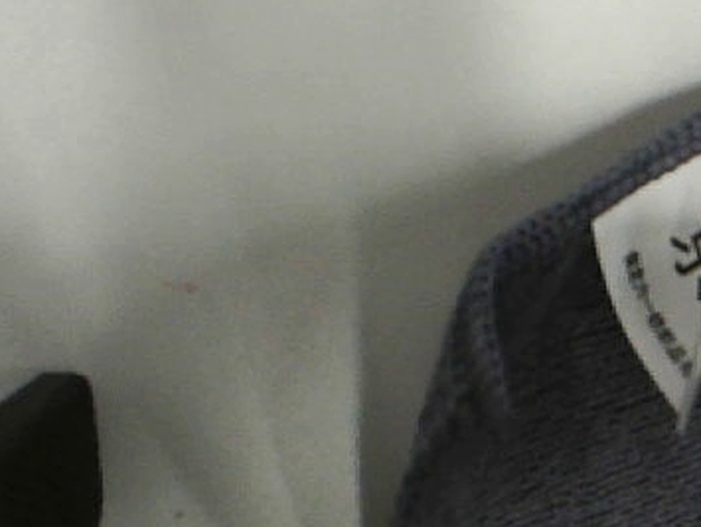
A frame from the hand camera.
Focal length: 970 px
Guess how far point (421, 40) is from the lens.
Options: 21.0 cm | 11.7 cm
11.7 cm
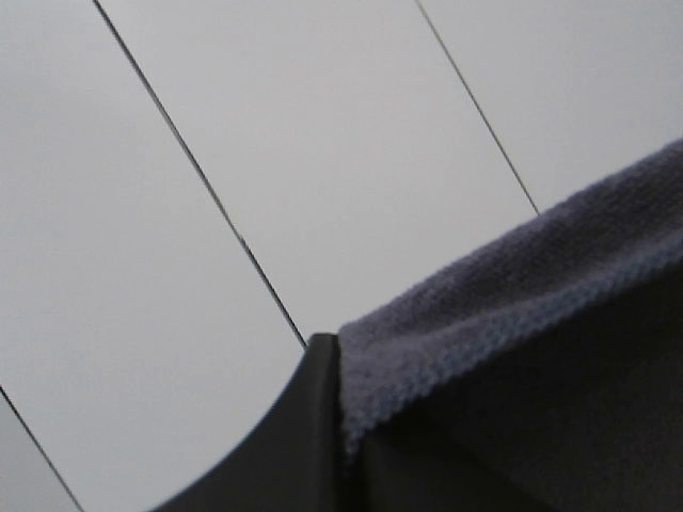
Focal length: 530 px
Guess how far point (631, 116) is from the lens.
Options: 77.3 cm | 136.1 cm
77.3 cm
